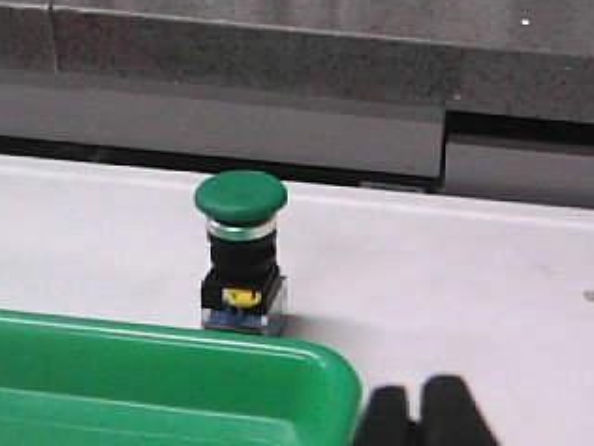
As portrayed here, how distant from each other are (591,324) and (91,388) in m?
0.227

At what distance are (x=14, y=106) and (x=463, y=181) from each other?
27.5 cm

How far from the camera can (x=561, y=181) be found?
0.532 metres

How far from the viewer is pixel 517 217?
1.715 feet

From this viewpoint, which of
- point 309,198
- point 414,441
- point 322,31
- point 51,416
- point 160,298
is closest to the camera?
point 414,441

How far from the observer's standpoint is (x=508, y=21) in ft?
1.729

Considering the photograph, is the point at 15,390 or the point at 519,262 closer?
the point at 15,390

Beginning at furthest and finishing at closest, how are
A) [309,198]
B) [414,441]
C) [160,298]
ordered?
[309,198] → [160,298] → [414,441]

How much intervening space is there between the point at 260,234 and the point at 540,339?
14.2cm

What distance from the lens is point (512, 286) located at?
461mm

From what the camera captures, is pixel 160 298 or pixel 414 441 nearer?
pixel 414 441

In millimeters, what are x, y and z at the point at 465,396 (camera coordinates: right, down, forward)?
(19, 20, 105)

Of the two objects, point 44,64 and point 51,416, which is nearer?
point 51,416

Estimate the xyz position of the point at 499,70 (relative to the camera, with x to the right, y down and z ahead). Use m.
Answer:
(0.109, -0.083, 0.492)

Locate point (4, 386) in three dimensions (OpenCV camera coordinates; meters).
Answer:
(-0.118, 0.066, 0.399)

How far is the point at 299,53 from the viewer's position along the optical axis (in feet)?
1.686

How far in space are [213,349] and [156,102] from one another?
224 millimetres

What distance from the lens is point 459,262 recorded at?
483 millimetres

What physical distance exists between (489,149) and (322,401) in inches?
8.81

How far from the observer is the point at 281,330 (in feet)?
1.406

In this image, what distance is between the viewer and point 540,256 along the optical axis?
485 mm

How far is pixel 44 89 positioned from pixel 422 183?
0.759 feet

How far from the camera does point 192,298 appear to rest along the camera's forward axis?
18.04 inches
